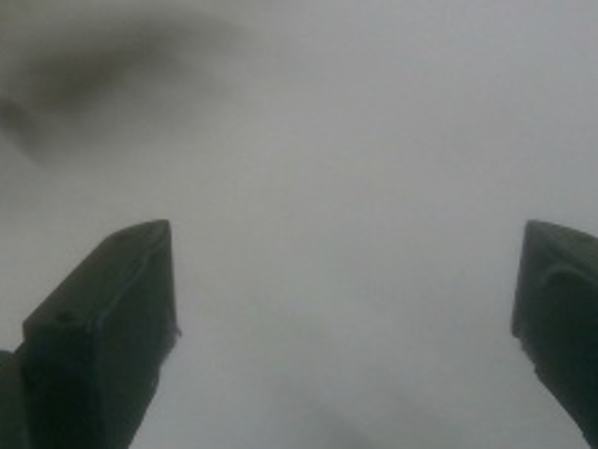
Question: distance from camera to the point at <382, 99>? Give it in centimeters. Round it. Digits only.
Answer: 25

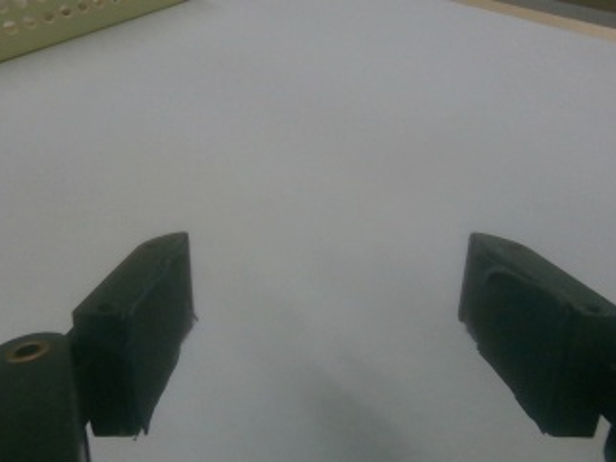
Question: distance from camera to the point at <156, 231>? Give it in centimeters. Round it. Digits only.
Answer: 19

